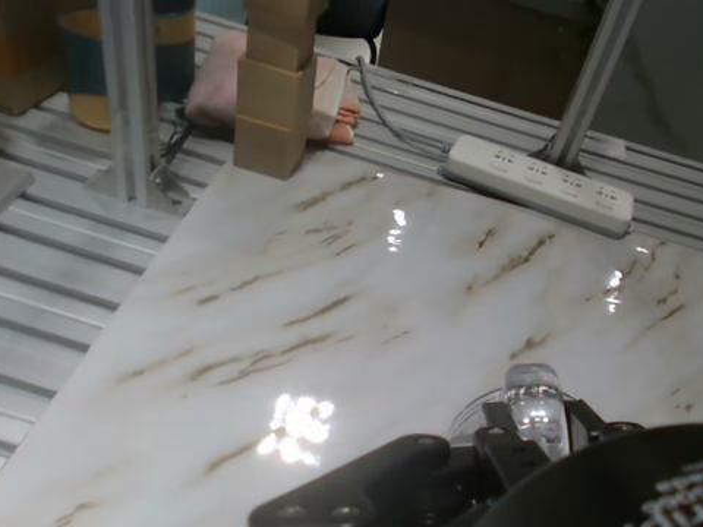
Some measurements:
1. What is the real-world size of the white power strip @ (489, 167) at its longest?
About 21.8 centimetres, I think.
